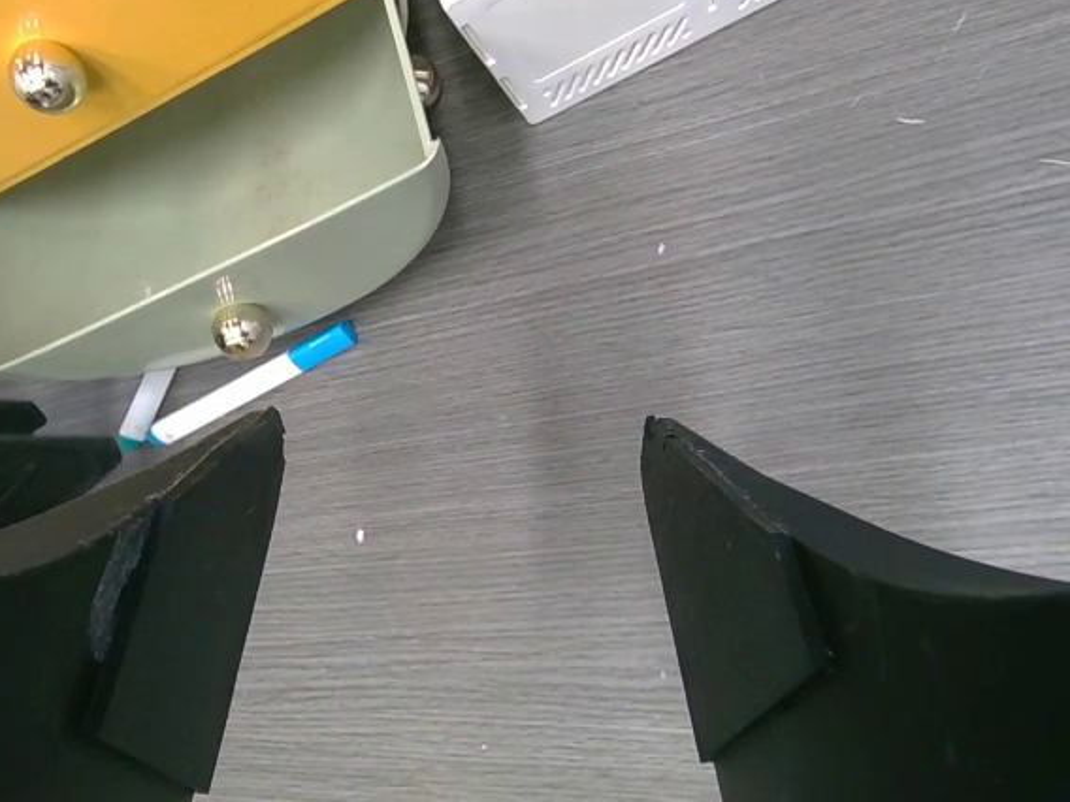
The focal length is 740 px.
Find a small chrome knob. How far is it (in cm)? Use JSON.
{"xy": [46, 72], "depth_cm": 23.2}
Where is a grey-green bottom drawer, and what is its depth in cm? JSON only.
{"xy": [289, 181], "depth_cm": 33.6}
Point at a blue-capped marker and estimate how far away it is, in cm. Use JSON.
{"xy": [340, 339], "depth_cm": 32.8}
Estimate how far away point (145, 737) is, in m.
0.091
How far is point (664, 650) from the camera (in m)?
0.261
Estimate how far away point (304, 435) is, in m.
0.337
